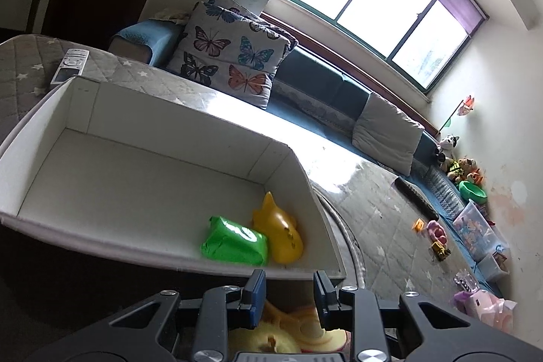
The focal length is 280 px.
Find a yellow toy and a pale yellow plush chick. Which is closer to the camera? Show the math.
Yellow toy: pixel (279, 224), depth ≈ 28.1 cm
Pale yellow plush chick: pixel (262, 342), depth ≈ 16.2 cm
Compare the depths: 16.2 < 28.1
Answer: pale yellow plush chick
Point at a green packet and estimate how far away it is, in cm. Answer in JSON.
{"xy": [234, 243], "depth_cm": 24.2}
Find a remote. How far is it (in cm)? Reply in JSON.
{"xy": [71, 66], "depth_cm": 30.3}
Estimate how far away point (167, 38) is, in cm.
111.2
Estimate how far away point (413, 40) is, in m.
2.422
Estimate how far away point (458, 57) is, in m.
2.460
